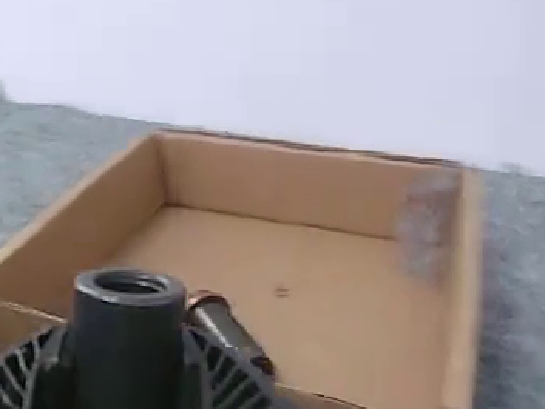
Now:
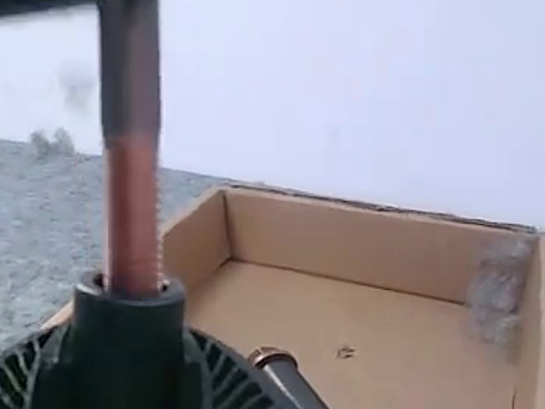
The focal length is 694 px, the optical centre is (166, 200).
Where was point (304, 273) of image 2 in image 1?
[241, 216]
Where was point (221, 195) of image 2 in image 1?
[154, 140]
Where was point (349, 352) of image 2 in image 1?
[283, 292]
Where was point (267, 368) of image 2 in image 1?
[200, 310]
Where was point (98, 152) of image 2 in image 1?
[31, 100]
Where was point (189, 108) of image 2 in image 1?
[124, 53]
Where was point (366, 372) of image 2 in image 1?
[299, 310]
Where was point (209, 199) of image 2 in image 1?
[141, 145]
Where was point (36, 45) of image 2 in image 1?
out of view
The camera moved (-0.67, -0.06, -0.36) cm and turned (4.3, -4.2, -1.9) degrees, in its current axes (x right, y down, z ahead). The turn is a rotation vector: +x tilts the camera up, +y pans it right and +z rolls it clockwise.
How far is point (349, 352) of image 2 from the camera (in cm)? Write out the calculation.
In image 1: (283, 292)
Lens distortion: small
Corrected for the turn = (283, 292) rotated by (-4.3, 4.2, 1.9) degrees = (334, 352)
Disparity in x = 334 − 349 = -15 px
Pixels from centre = 334 − 166 = 168 px
Depth = (focal length × move right − pixels from centre × move ahead) ÷ disparity = (694 × (-0.67) − 168 × (-0.36)) ÷ (-15) = (-464.98 − (-60.48)) ÷ (-15) = -404.5 ÷ (-15) = 27.0 cm
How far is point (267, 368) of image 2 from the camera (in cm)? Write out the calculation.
In image 1: (200, 310)
Lens distortion: small
Corrected for the turn = (200, 310) rotated by (-4.3, 4.2, 1.9) degrees = (248, 367)
Disparity in x = 248 − 267 = -19 px
Pixels from centre = 248 − 166 = 82 px
Depth = (focal length × move right − pixels from centre × move ahead) ÷ disparity = (694 × (-0.67) − 82 × (-0.36)) ÷ (-19) = (-464.98 − (-29.52)) ÷ (-19) = -435.46 ÷ (-19) = 22.9 cm
